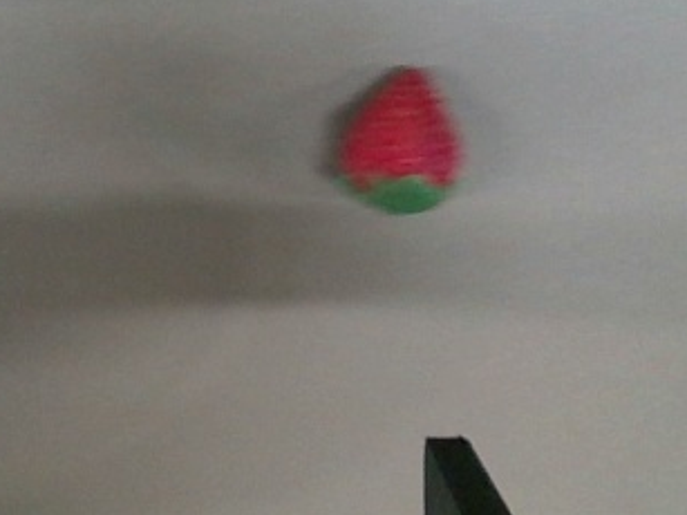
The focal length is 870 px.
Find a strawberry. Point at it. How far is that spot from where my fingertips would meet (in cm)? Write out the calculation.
Where the fingertips would meet: at (170, 448), depth ≈ 16.4 cm
Strawberry: at (401, 137), depth ≈ 22.1 cm
Forward = object depth - fingertip depth = 22.1 - 16.4 = 5.7 cm
Right of the fingertips ≈ 5.5 cm
Down from the fingertips ≈ -5.9 cm
Total distance = sqrt(forward^2 + right^2 + down^2) = sqrt(5.7^2 + 5.5^2 + (-5.9)^2) = 9.9 cm
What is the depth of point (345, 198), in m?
0.25
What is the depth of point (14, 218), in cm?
25.0
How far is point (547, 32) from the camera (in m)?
0.23
